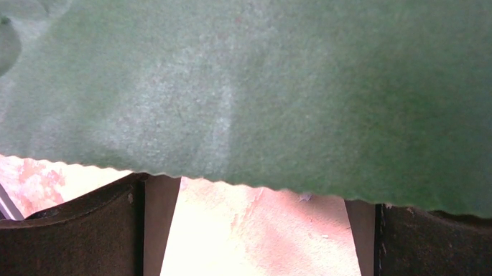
the green paper at x=341, y=70 distance (gripper tips) = 6 cm
